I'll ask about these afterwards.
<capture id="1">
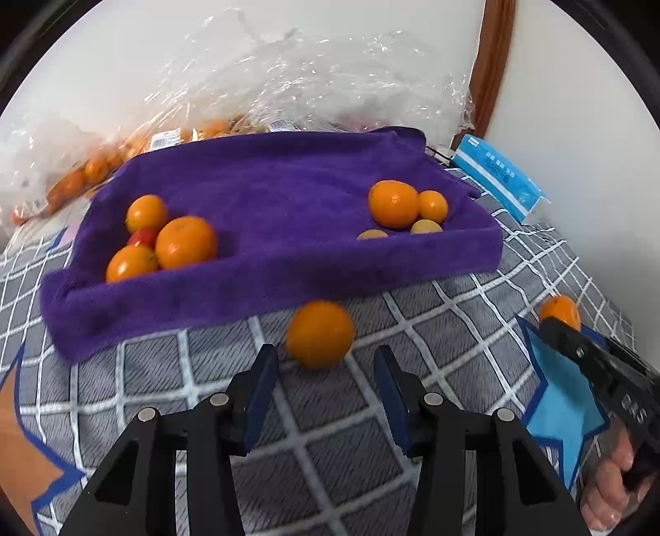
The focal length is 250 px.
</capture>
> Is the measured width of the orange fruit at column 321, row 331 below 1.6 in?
Yes.
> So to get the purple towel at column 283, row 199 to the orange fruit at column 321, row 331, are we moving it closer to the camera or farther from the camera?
closer
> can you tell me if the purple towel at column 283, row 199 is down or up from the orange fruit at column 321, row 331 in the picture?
up
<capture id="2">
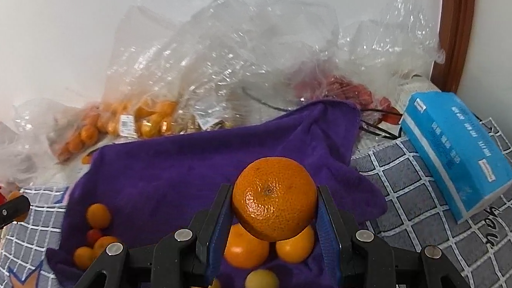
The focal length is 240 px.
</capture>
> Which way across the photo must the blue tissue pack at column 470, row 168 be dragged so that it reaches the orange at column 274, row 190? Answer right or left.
left
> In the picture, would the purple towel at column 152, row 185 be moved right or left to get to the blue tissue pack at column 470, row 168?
right
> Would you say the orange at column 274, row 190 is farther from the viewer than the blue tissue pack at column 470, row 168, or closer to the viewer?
closer
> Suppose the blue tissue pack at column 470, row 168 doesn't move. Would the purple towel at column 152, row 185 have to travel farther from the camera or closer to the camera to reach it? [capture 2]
closer
